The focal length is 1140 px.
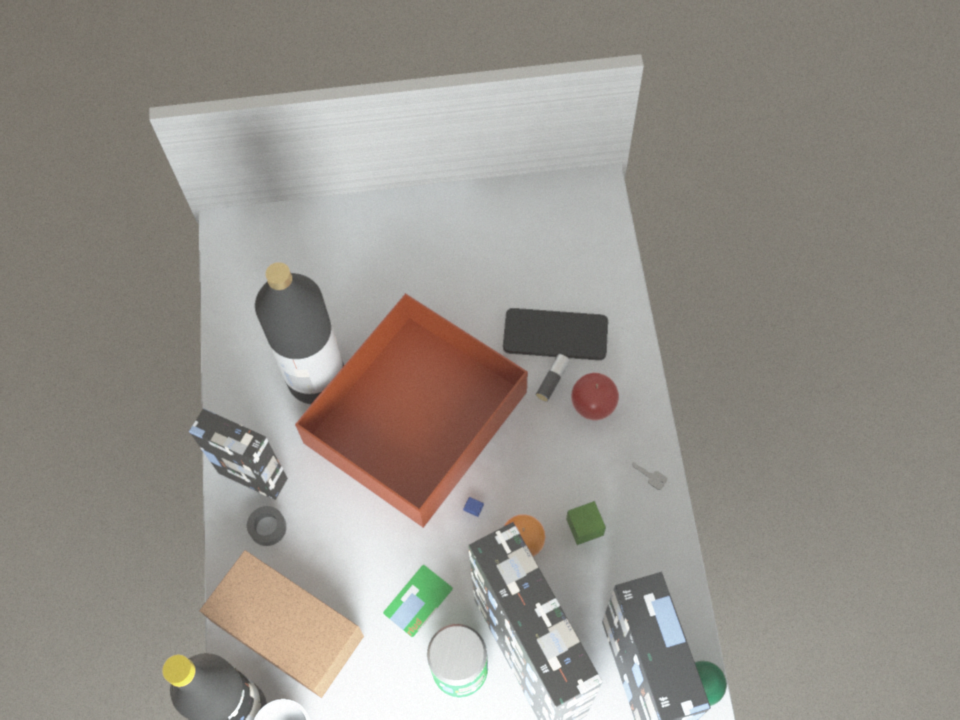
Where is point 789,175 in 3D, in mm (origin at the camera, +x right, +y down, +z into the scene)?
(728, -434, 2675)

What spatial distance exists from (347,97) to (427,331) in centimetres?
35.7

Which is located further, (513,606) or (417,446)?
(417,446)

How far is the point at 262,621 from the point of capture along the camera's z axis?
1455 millimetres

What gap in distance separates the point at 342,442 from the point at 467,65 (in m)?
1.488

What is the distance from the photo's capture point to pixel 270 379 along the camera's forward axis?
167.1cm

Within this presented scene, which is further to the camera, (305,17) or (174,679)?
(305,17)

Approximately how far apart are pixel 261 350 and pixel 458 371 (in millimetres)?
296

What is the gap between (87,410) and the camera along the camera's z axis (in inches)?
96.84

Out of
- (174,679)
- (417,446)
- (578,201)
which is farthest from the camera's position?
(578,201)

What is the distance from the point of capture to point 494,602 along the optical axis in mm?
1298

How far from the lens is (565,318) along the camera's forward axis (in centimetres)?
169.3

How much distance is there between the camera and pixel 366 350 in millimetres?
1629

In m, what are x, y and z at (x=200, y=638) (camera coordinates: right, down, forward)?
(-0.552, 0.550, 2.248)

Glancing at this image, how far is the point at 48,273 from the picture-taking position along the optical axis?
2606mm

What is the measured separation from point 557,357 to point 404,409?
0.235 m

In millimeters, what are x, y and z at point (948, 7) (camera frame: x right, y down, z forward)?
(1185, -891, 2878)

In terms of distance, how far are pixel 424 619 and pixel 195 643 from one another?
2.955 ft

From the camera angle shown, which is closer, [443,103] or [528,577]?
[528,577]

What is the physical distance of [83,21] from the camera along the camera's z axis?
9.576 ft

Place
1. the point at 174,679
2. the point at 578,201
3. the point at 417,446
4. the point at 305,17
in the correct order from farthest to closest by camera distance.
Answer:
the point at 305,17 → the point at 578,201 → the point at 417,446 → the point at 174,679

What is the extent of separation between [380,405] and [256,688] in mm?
430

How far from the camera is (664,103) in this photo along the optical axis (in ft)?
9.091
